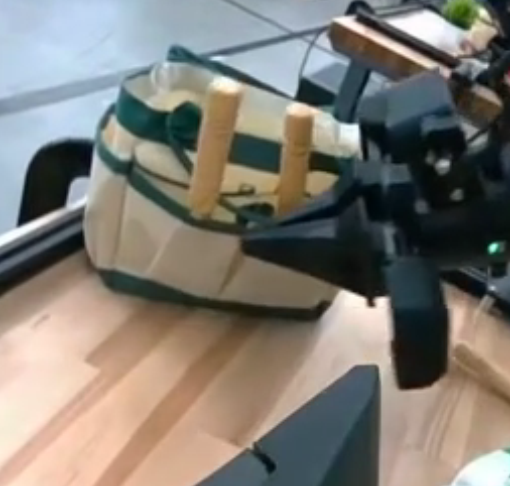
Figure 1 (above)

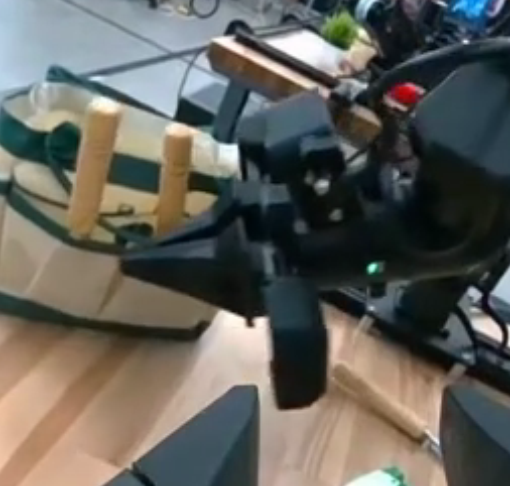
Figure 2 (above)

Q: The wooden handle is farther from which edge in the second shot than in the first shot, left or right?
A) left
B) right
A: B)
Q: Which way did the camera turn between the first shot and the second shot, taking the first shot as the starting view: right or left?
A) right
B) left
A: A)
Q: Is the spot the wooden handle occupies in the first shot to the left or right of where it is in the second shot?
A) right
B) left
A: A)
